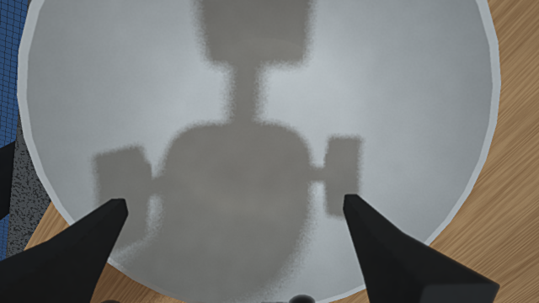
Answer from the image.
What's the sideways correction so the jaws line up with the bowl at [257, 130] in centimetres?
0.8 cm to the right.
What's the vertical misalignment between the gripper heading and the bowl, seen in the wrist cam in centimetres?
1.3 cm up.
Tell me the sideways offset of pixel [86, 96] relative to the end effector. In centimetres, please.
6.0 cm to the left.
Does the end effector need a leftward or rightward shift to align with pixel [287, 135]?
Right.
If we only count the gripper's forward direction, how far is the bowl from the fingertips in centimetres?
4.4 cm.
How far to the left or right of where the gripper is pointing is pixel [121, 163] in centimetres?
5.5 cm to the left.
